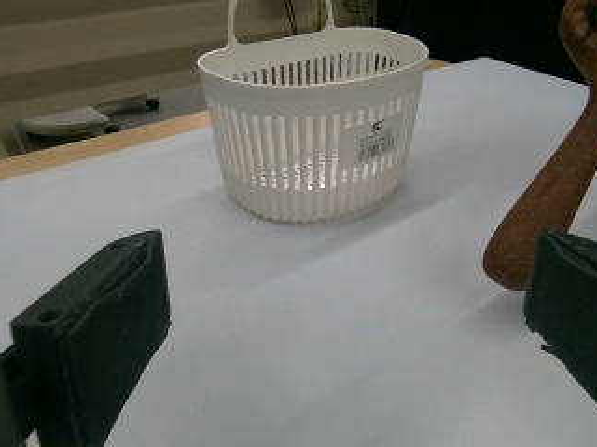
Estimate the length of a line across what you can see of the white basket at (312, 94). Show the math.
Actual size ≈ 13.9 cm
Opposite edges: (204, 90), (410, 132)
Apparent size = √((410 - 204)² + (132 - 90)²) = 210 px
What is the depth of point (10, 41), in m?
1.091
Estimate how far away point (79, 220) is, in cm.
29.5
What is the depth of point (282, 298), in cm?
23.0
